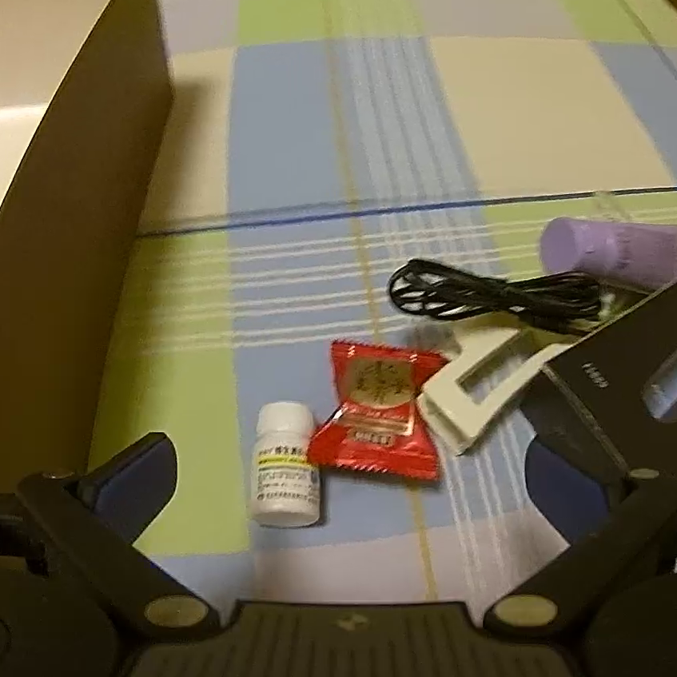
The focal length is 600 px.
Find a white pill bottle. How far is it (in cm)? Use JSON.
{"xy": [288, 476], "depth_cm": 21.8}
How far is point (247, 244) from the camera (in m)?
0.31
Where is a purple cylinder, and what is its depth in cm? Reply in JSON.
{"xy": [608, 248], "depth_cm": 25.7}
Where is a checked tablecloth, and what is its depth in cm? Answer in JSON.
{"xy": [528, 109], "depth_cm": 38.8}
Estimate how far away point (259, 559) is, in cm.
22.4
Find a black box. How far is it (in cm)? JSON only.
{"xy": [672, 380], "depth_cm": 22.6}
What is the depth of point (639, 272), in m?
0.27
